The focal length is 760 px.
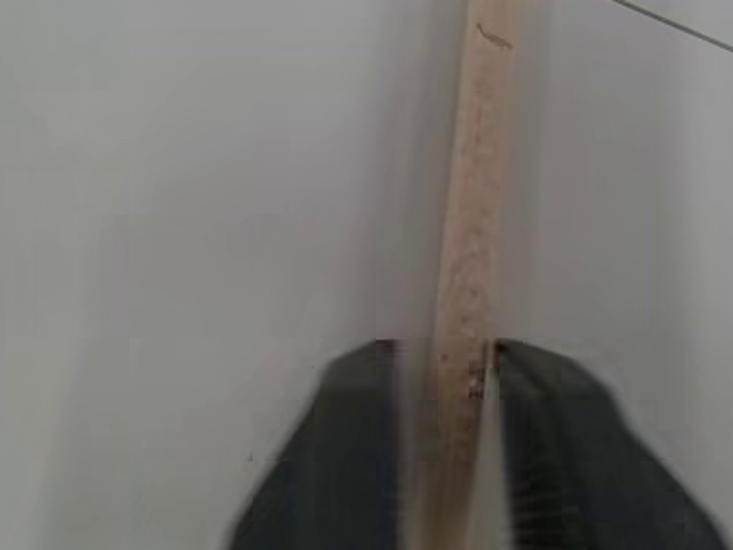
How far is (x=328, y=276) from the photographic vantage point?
10.6 centimetres

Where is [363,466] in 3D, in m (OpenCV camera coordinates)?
(0.000, 0.018, 0.070)

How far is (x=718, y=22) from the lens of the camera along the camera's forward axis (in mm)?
134

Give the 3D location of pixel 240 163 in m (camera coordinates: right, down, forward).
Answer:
(-0.018, -0.016, 0.109)

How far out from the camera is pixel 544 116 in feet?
0.399

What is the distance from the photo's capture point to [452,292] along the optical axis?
0.337ft

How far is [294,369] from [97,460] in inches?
1.09

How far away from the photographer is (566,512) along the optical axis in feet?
0.219

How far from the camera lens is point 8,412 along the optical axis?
9.7 cm

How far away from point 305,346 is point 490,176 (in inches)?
1.38

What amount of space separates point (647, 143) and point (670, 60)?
0.057 feet

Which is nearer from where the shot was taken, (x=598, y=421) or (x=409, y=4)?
(x=598, y=421)

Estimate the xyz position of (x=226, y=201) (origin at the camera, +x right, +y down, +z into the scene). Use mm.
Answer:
(-19, -10, 107)

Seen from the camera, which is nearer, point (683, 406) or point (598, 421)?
point (598, 421)

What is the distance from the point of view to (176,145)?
109 mm

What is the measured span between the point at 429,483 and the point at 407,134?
51mm

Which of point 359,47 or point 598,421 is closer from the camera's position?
point 598,421

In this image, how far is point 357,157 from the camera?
0.112 m

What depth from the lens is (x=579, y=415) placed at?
2.96 inches

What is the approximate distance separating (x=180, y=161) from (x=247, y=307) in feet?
0.076

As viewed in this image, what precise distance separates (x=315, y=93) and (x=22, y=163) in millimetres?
42
